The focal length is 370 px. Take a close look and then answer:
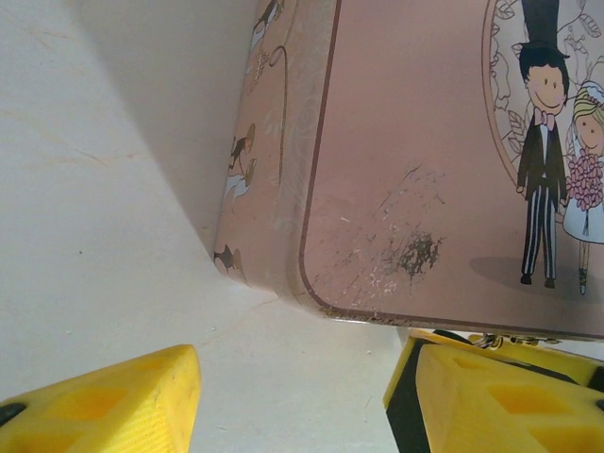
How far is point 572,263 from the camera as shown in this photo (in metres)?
0.156

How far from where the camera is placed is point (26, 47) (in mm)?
139

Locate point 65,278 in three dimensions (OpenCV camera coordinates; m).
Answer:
(-0.092, 0.020, 0.142)

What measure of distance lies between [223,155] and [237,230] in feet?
0.160

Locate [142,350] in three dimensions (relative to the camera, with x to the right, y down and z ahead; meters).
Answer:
(-0.067, 0.052, 0.154)

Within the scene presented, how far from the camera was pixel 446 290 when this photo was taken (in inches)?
4.63

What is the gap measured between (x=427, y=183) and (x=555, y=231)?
7.6 cm

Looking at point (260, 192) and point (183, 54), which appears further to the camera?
point (183, 54)

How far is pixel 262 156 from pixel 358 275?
5.6 cm

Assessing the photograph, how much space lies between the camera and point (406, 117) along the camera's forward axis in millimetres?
113

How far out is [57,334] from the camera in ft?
0.460

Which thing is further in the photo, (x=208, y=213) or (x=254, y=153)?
(x=208, y=213)

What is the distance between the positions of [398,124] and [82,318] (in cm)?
13.7

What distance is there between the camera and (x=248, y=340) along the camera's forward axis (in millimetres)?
176

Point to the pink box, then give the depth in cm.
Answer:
(406, 159), 11.2 cm

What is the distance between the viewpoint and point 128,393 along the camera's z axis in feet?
0.223

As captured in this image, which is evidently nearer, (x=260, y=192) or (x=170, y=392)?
(x=170, y=392)

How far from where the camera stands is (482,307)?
0.415ft
